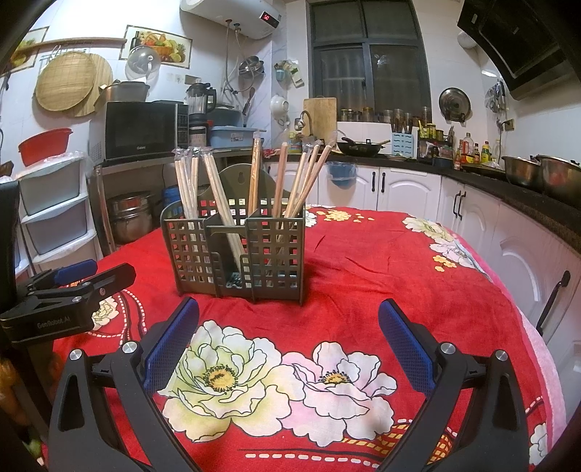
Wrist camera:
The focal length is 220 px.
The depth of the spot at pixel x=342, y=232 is 463 mm.
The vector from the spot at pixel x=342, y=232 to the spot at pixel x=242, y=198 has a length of 245 mm.
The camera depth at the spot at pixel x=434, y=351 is 61 mm.
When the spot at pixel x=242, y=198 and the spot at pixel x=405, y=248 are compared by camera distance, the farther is the spot at pixel x=405, y=248.
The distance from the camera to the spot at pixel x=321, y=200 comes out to 1509 mm.
